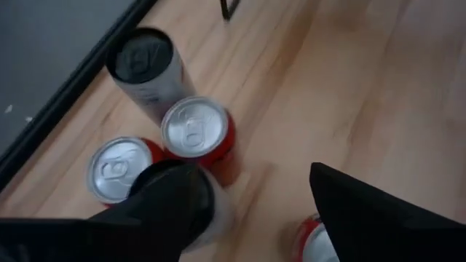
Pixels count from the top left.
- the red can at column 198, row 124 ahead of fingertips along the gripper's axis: 8 cm
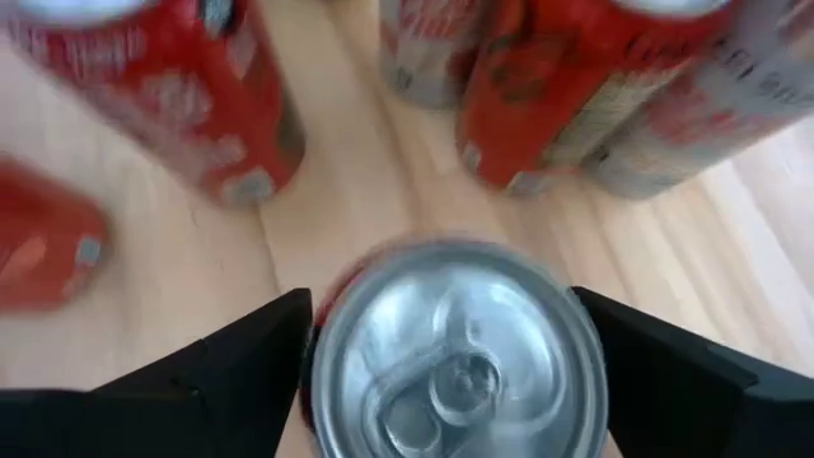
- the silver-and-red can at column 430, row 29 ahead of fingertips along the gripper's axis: 9 cm
